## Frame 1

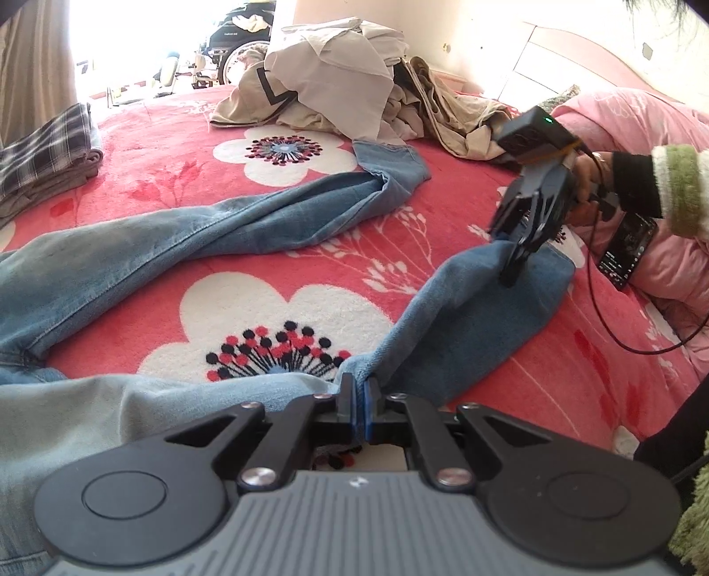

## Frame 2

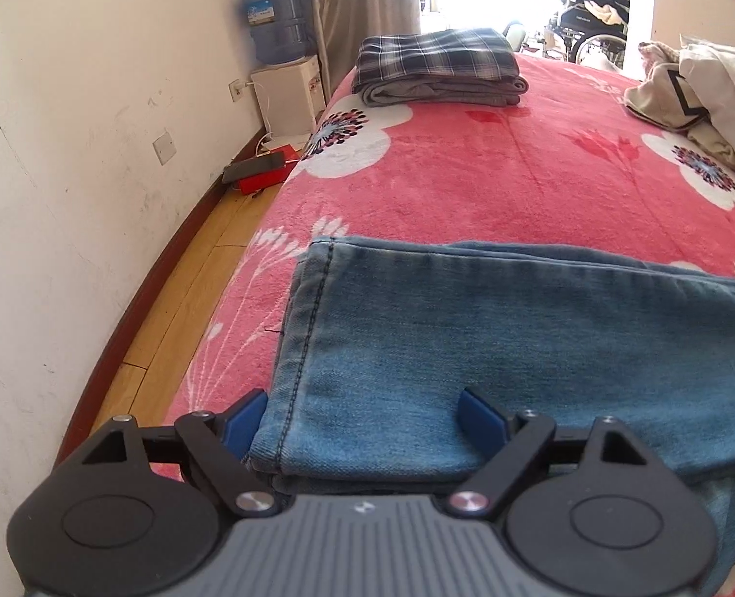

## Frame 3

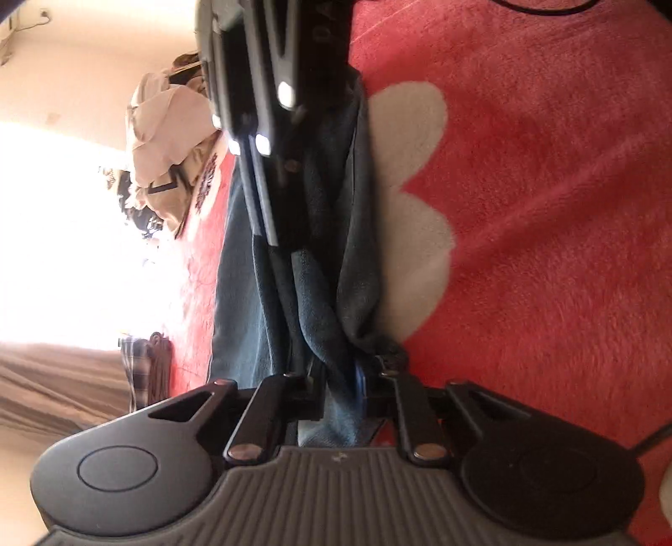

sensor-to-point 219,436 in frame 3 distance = 7.2 centimetres
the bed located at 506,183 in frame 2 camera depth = 30.7 centimetres
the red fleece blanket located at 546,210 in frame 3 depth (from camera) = 10.4 centimetres
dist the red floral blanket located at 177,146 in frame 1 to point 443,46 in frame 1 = 189.3 centimetres
